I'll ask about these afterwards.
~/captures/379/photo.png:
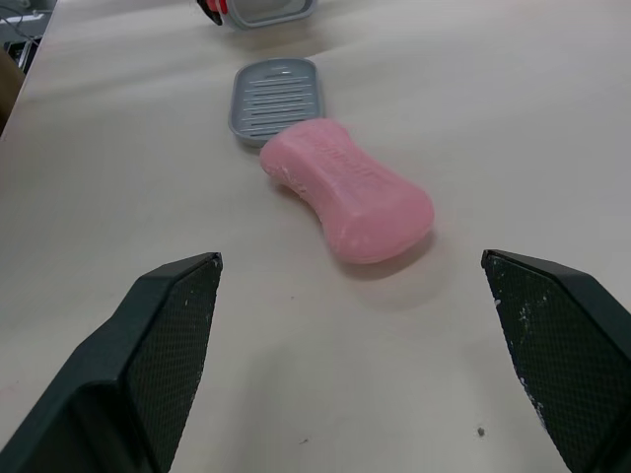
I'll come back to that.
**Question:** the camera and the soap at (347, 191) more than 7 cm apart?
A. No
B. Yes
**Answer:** B

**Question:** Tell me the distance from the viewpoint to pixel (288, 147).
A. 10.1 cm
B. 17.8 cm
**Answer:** B

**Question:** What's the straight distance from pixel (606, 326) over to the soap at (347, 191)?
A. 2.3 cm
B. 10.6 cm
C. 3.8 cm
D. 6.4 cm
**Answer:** B

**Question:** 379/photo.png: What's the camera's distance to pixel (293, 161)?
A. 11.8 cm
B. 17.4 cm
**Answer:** B

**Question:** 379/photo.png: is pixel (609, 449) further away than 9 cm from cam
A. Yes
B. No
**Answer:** B

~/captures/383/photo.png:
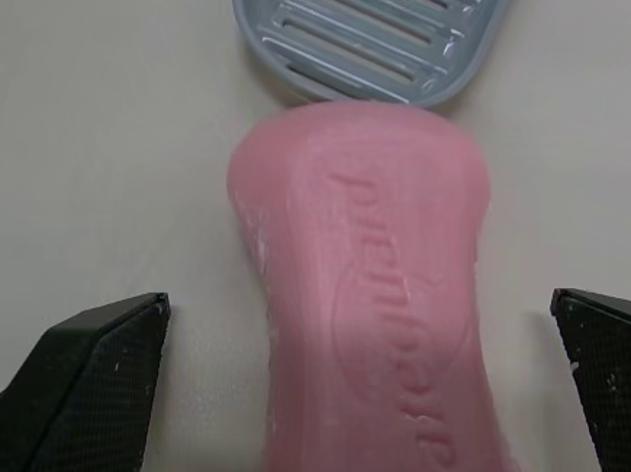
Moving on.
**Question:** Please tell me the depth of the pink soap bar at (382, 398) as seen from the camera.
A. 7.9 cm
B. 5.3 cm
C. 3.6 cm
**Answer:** A

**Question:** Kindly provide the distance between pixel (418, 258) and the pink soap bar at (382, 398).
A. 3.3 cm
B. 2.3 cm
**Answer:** B

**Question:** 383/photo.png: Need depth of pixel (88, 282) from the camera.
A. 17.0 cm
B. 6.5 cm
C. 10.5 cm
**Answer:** C

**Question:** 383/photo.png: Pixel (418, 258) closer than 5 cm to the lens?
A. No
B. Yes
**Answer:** A

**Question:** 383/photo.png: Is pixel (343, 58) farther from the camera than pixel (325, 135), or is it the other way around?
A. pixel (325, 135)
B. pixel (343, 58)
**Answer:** B

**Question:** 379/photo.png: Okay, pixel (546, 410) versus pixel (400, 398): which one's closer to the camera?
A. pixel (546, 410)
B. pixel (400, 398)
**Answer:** A

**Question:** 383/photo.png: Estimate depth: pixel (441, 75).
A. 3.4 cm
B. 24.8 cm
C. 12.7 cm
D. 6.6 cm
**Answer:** C

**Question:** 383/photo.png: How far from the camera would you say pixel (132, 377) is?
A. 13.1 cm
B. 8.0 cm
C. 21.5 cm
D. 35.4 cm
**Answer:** B

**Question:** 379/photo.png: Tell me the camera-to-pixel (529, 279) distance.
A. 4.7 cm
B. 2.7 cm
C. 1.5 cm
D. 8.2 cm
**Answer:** D

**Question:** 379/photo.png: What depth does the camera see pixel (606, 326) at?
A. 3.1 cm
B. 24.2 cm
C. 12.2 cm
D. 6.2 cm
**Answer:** D

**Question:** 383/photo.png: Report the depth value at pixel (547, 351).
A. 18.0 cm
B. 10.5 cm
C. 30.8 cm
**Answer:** B

